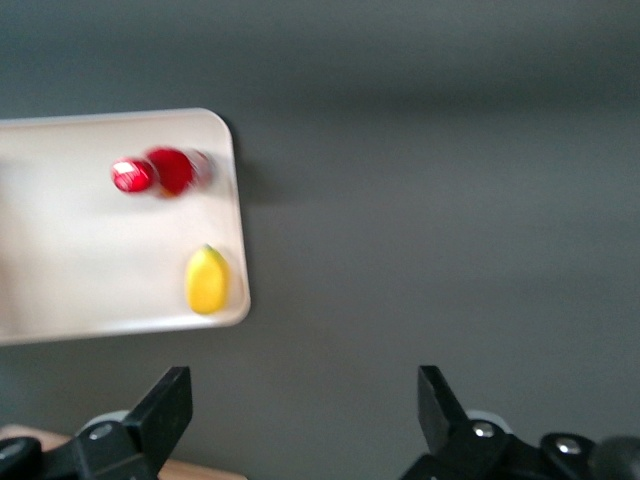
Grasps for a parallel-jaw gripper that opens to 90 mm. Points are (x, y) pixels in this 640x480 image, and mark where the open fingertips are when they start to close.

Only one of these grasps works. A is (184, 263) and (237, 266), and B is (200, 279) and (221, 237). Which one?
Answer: A

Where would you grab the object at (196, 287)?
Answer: [[184, 276], [238, 276]]

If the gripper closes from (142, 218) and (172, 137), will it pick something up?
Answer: Yes

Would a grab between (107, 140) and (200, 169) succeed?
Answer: No

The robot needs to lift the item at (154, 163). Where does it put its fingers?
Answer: [[153, 144], [161, 207]]

